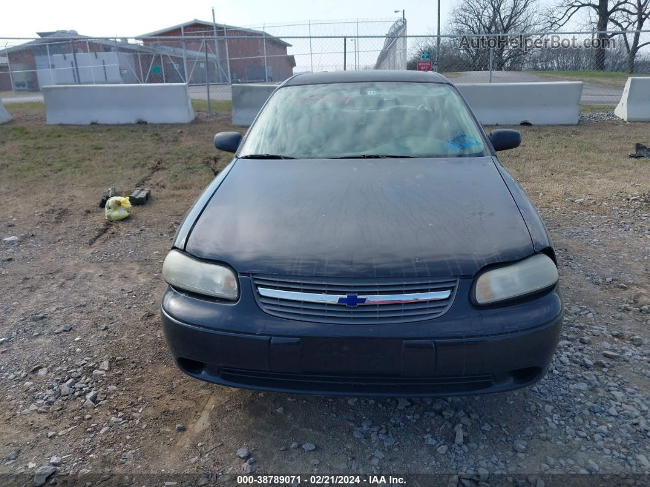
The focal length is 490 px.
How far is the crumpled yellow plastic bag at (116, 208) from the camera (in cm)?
530.5
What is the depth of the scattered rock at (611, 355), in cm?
277.3
